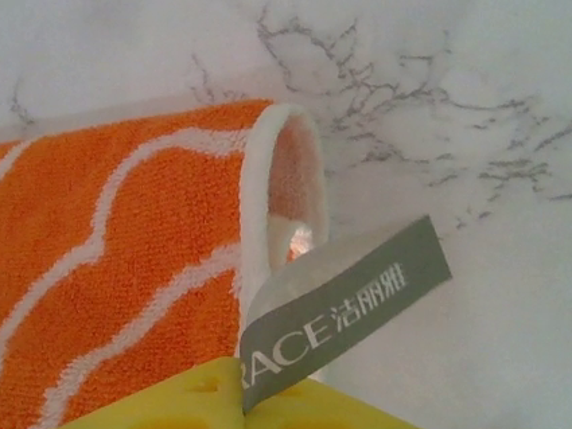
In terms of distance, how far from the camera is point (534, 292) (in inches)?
5.15

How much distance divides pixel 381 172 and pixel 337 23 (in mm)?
43

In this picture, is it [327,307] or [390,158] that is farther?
[390,158]

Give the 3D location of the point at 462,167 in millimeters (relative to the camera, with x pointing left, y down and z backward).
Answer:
(-44, -12, -136)

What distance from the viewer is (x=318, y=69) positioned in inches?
5.82

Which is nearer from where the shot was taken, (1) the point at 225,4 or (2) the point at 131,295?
(2) the point at 131,295

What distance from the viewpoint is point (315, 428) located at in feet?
0.240

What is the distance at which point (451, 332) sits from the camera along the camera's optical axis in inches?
5.40

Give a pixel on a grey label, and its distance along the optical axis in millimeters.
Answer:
(347, 315), 74 millimeters

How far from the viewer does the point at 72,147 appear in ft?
0.507

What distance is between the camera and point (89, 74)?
176mm

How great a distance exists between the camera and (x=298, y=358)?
0.071 m

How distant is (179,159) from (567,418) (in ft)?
0.358

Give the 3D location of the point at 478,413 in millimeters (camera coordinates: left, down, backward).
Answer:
(-46, 48, -135)

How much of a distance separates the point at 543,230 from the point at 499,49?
4.5 centimetres

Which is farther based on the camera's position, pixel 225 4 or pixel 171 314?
pixel 225 4

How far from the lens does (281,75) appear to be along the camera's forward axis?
0.498ft

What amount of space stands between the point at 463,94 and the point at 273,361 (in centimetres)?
9.4
